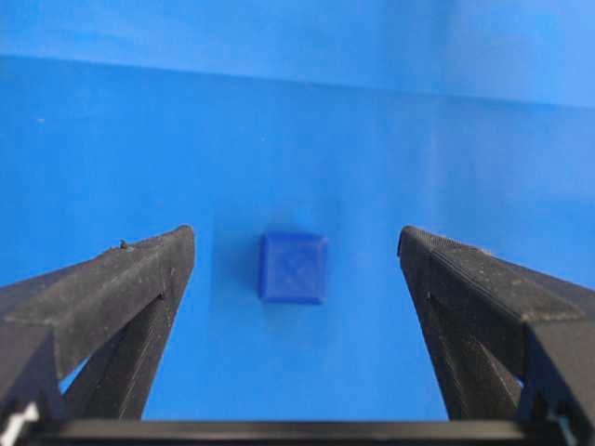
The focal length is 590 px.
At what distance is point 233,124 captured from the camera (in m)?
0.367

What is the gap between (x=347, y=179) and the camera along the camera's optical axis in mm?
372

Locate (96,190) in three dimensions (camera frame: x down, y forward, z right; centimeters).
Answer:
(-1.7, 35.9, -11.6)

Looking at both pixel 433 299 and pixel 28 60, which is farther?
pixel 28 60

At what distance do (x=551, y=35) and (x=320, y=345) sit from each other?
0.250m

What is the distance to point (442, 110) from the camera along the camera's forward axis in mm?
378

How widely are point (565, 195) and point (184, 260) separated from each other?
30.8cm

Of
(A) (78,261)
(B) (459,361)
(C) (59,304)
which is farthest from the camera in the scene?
(A) (78,261)

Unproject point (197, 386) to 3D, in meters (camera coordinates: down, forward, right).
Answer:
(0.102, 0.359, -0.055)

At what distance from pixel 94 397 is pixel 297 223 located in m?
0.250

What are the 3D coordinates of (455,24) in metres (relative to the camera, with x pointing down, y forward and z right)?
(-0.125, 0.380, 0.108)

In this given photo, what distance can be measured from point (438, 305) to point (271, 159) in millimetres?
241

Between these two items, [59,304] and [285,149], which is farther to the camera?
[285,149]

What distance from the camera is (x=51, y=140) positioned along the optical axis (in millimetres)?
358

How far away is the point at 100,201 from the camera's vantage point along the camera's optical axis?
35.9 cm

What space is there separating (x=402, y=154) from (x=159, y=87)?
15.7 centimetres

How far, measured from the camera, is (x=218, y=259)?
0.364 metres

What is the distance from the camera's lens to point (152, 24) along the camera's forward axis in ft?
1.195

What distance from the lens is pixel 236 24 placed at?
0.368 meters

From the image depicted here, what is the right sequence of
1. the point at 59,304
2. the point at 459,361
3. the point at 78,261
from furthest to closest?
the point at 78,261 > the point at 459,361 > the point at 59,304

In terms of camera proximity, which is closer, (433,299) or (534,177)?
(433,299)

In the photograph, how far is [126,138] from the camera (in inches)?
14.23
